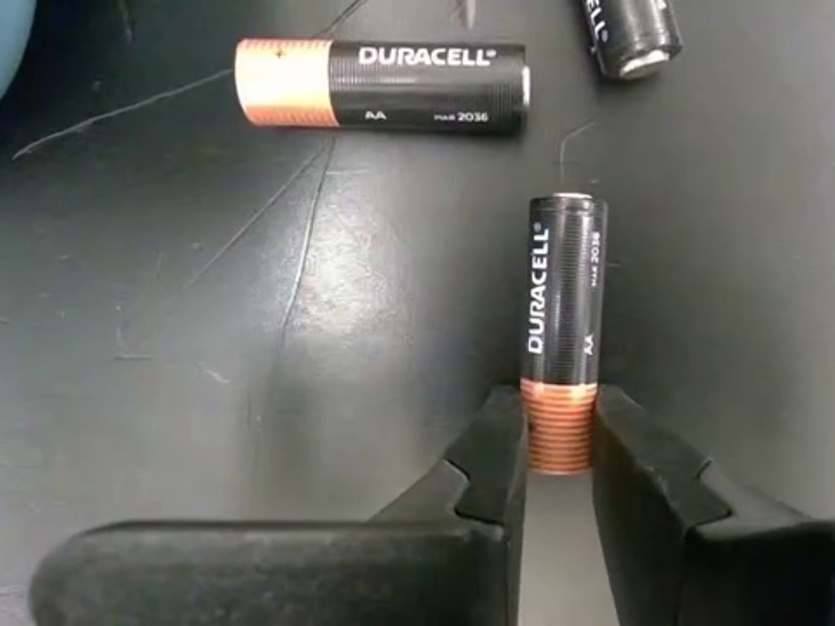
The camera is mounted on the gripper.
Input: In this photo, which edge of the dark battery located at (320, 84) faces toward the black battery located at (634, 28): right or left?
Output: Right.
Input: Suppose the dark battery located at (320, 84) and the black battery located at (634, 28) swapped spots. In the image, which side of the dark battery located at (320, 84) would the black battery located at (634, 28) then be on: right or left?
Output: Left.
